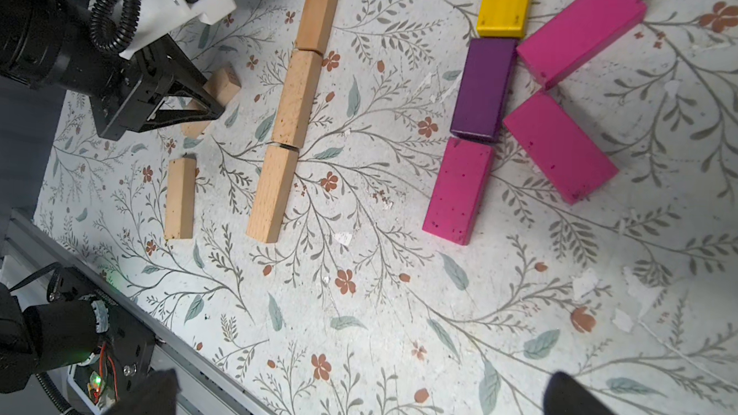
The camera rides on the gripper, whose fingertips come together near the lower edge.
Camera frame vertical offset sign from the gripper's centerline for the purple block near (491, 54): Up
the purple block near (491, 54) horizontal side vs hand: Right
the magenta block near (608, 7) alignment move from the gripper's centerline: Right: 0.136 metres / up: 0.077 metres
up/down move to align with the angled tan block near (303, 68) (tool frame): Up: 0.029 metres
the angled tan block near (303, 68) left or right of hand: Left
